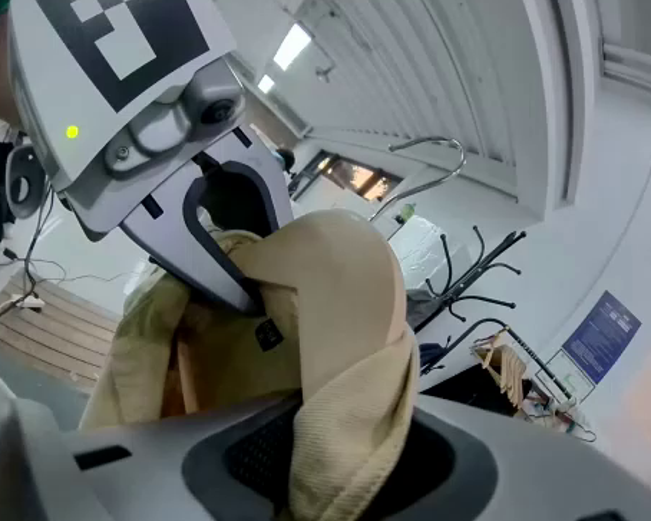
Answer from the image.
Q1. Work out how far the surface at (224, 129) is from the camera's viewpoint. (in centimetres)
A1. about 10.6 cm

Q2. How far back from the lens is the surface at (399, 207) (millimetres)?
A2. about 1514 mm

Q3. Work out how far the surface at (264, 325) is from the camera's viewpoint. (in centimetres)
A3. about 12.4 cm

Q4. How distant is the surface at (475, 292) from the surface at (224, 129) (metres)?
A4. about 1.538 m

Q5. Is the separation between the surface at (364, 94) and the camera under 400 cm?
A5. yes

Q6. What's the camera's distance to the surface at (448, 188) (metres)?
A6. about 1.817 m

